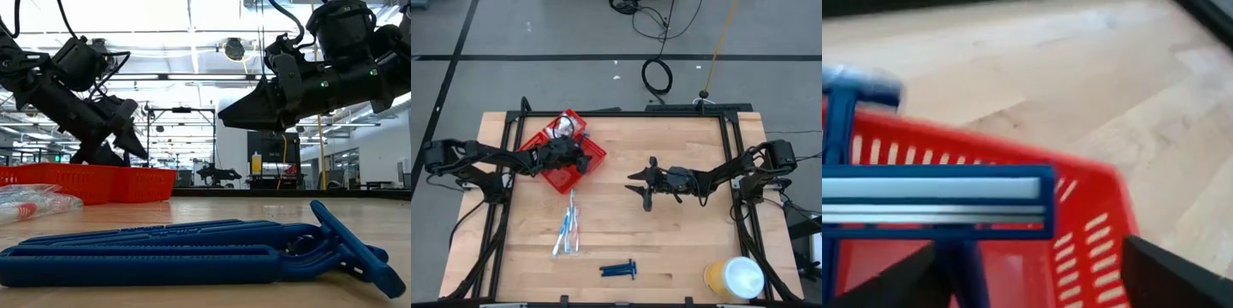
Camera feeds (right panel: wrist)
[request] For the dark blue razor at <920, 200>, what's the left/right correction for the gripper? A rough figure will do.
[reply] 3 cm to the left
